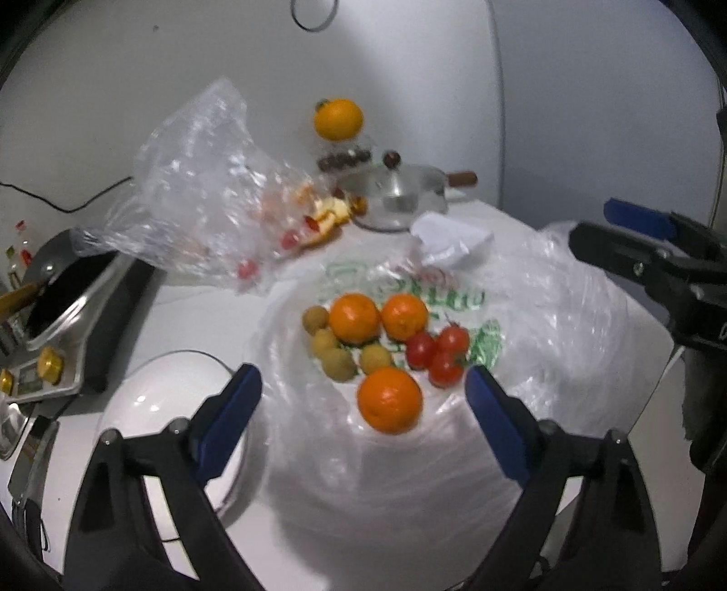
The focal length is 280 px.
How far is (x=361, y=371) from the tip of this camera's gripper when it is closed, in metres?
0.097

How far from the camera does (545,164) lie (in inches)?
16.77

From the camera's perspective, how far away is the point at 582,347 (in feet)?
0.623

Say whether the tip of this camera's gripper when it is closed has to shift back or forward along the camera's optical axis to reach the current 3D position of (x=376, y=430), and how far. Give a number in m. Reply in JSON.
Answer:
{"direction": "forward", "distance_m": 0.051}

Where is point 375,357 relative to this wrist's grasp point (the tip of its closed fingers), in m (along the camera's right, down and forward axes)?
(0.011, 0.014, 0.079)

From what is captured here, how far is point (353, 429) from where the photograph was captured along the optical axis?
184 mm

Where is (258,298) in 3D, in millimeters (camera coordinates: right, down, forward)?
(-125, 6, 323)

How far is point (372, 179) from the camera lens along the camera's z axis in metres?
0.403

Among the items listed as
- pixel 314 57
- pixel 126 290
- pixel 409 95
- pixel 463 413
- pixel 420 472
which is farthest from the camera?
pixel 409 95

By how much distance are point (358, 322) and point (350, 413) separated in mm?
74

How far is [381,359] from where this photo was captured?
8.23 inches

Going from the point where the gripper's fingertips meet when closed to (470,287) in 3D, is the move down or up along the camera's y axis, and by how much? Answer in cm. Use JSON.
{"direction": "up", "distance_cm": 4.1}

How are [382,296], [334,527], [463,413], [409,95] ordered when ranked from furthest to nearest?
1. [409,95]
2. [382,296]
3. [463,413]
4. [334,527]

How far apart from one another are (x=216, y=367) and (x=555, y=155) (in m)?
0.627

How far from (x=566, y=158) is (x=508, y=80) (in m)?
0.208

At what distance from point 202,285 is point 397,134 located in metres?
0.565

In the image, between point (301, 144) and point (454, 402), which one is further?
point (301, 144)

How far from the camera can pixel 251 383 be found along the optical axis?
0.320 ft

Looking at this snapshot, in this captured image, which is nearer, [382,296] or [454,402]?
[454,402]

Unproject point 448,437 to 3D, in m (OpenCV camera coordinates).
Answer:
(0.061, 0.100, 0.168)

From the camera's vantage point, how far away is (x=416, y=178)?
0.415 metres

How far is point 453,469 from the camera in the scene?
0.149 metres

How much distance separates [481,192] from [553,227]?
636 mm

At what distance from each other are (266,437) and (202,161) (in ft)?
1.045

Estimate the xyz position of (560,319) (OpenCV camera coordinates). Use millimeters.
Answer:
(193, 25, 220)

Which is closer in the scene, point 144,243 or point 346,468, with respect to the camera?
point 346,468

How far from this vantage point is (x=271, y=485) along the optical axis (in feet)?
0.500
